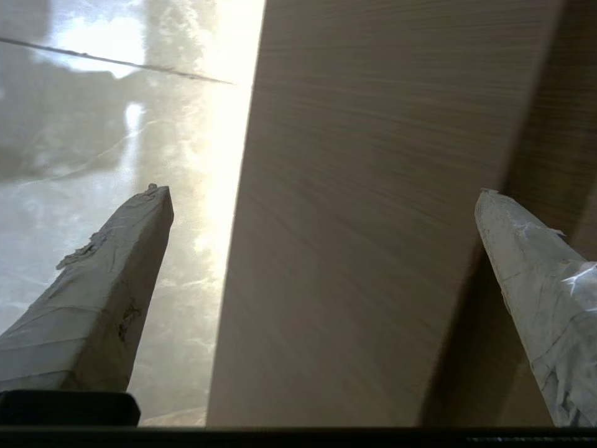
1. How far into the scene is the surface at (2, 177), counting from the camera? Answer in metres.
0.454
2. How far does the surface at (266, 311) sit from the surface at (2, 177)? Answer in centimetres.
36.2
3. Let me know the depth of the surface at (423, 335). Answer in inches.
7.2
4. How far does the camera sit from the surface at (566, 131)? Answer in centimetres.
13.1
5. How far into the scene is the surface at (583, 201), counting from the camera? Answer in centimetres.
12.5
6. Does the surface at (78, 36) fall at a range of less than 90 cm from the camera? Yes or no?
Yes
